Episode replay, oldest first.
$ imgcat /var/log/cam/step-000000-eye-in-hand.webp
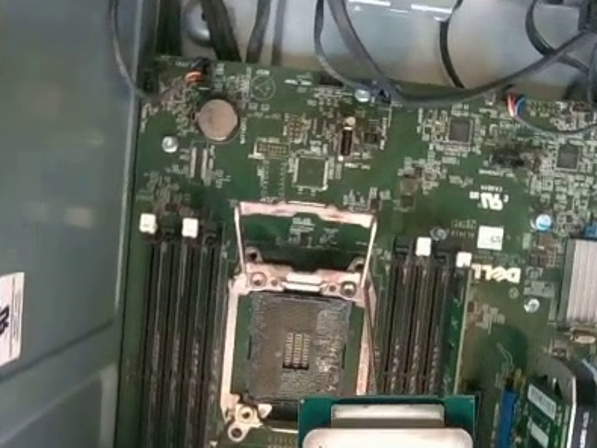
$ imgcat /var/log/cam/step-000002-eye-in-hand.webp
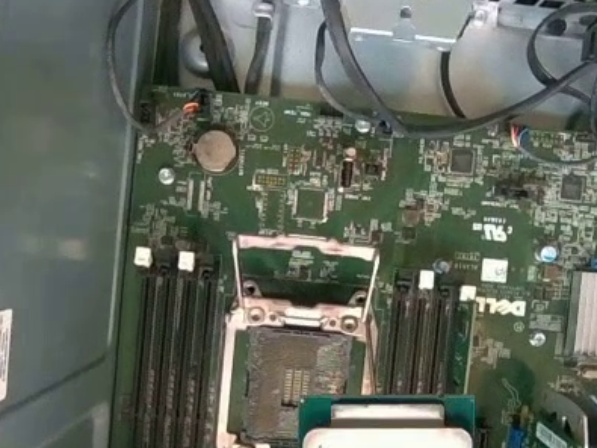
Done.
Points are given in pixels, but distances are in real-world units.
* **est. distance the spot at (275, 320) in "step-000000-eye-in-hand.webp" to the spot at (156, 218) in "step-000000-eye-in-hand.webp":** 79 millimeters
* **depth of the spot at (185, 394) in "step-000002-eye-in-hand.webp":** 307 millimeters
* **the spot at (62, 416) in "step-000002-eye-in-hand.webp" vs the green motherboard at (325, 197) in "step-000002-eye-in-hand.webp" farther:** the green motherboard at (325, 197) in "step-000002-eye-in-hand.webp"
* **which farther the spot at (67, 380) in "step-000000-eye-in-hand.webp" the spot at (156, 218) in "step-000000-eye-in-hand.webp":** the spot at (156, 218) in "step-000000-eye-in-hand.webp"
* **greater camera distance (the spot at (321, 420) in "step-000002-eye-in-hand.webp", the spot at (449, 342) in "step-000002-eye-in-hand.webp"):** the spot at (449, 342) in "step-000002-eye-in-hand.webp"
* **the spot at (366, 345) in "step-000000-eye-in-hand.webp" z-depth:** 314 millimeters
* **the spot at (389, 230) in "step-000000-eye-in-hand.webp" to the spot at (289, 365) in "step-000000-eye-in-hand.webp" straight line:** 89 millimeters
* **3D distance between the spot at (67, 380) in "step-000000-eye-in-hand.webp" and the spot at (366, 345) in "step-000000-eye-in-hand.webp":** 145 millimeters
